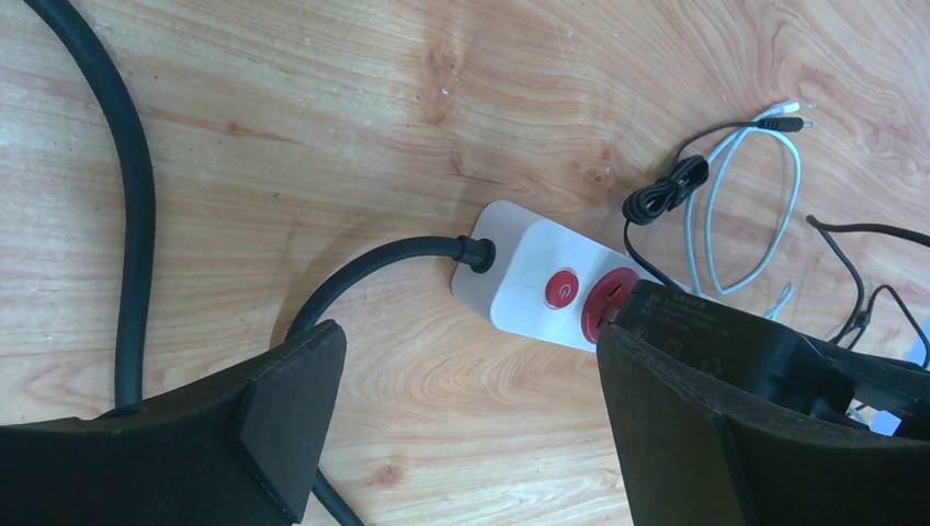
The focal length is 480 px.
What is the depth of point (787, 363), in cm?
13.4
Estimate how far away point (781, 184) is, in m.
0.31
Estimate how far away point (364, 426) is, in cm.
19.8
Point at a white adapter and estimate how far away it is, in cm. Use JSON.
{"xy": [559, 279], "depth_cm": 18.5}
